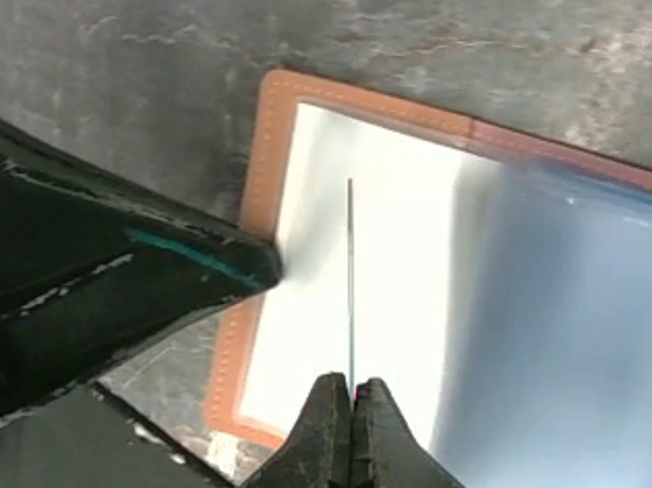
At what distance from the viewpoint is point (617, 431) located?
181mm

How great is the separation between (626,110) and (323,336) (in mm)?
97

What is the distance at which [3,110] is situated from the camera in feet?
0.972

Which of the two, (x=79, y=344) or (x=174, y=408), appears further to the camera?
(x=174, y=408)

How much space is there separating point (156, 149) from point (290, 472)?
0.174m

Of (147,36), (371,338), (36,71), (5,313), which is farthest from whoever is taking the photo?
(36,71)

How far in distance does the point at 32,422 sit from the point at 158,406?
0.071m

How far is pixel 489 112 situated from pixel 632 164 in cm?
3.5

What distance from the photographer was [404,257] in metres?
0.206

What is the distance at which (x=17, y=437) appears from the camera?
1.049 ft

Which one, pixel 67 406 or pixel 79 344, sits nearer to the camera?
pixel 79 344

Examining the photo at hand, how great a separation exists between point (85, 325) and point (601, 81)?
13.2 cm

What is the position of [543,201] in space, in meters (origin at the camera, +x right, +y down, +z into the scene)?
(0.050, -0.009, 0.184)

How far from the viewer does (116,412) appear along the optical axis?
0.285 meters

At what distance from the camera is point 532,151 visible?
0.604 ft

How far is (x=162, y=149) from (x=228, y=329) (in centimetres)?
6.0

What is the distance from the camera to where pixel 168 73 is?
0.809 ft

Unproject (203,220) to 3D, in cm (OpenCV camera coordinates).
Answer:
(-3.1, -0.6, 21.0)

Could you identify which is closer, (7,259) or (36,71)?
(7,259)

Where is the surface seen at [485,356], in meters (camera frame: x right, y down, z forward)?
(0.039, 0.028, 0.198)

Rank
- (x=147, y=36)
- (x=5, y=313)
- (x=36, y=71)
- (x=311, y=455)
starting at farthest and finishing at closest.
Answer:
(x=36, y=71) > (x=147, y=36) > (x=5, y=313) > (x=311, y=455)

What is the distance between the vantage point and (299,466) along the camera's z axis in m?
0.100

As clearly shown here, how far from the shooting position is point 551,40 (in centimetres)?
17.8
